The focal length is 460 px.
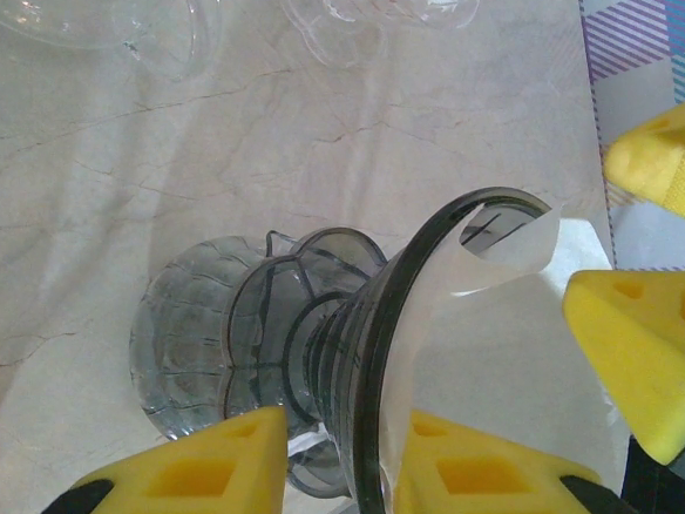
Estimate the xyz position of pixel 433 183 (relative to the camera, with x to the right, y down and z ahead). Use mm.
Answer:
(73, -59, 374)

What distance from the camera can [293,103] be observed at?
0.288 metres

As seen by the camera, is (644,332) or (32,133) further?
(32,133)

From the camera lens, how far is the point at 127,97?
222 millimetres

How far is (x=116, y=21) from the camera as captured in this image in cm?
22.0

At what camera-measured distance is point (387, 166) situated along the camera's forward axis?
34.0 cm

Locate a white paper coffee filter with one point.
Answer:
[489, 326]

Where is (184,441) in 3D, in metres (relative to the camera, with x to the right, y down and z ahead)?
(-0.025, 0.030, 0.073)

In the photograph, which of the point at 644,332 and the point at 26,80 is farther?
the point at 26,80

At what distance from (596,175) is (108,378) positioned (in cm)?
60.1

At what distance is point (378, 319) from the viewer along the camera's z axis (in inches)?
3.50

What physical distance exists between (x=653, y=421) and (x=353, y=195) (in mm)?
243

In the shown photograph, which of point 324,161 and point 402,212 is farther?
point 402,212

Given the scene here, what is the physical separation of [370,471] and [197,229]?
18.5 cm

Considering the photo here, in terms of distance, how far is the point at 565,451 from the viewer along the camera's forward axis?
0.471 ft

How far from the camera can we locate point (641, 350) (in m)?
0.091

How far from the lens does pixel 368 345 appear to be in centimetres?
8.9

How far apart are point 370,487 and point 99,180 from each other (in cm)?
19.0
